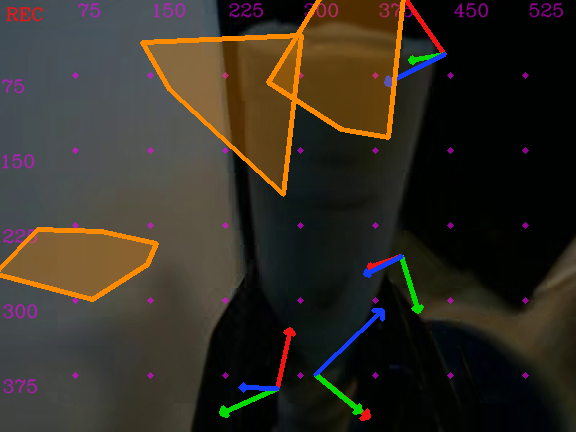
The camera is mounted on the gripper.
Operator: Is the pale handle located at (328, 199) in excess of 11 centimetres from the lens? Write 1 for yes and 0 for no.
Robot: 0
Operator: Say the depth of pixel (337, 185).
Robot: 5.5 centimetres
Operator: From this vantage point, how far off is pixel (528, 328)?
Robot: 80.9 centimetres
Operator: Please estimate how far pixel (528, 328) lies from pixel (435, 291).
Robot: 23.1 centimetres
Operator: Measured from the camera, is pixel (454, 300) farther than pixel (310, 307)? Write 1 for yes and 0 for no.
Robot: 1
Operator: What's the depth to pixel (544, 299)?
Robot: 82.4 centimetres
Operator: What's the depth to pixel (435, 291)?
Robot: 79.9 centimetres
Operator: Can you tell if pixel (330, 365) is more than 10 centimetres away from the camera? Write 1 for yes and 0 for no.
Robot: 0
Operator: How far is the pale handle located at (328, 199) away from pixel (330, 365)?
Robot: 4.0 centimetres
